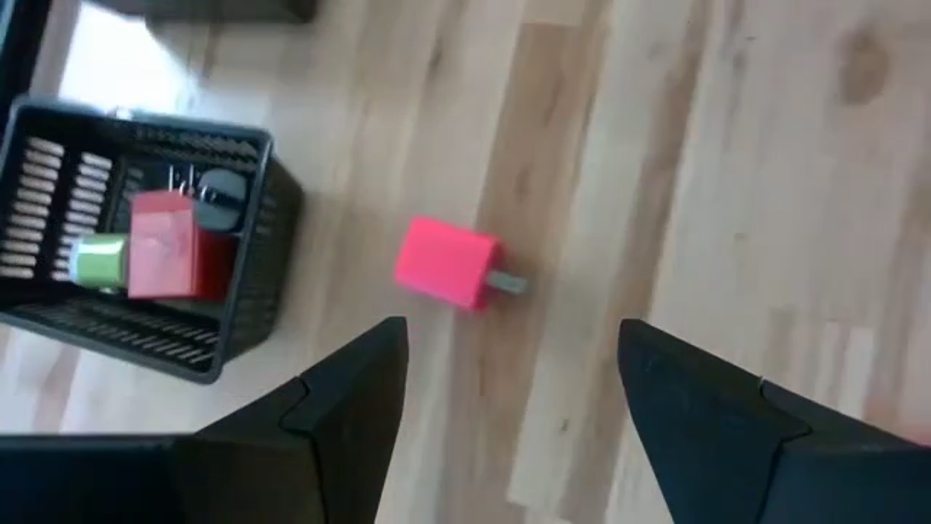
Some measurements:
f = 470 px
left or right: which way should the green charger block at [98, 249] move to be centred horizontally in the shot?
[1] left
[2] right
2
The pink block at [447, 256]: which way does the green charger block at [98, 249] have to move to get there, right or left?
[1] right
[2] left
1
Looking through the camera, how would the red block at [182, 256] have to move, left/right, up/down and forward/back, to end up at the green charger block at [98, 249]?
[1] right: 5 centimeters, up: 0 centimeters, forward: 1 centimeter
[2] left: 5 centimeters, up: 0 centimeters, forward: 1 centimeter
2
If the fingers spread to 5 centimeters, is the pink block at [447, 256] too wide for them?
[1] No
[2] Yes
1
